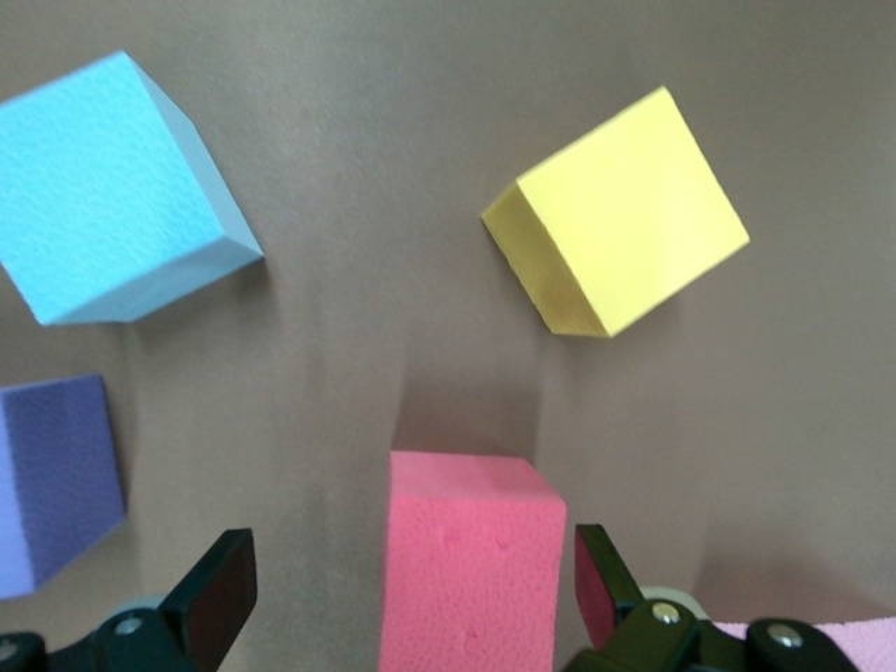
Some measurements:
**Question:** If a bug swapped left and right in a detector, which object would it wrongly call the left one, the yellow cube located at (623, 217) or the pink block located at (478, 524)?
**Answer:** the yellow cube

**Question:** If this photo were flipped vertically, which side of the pink block located at (478, 524) would the yellow cube located at (623, 217) appear on, left or right?
**Answer:** right

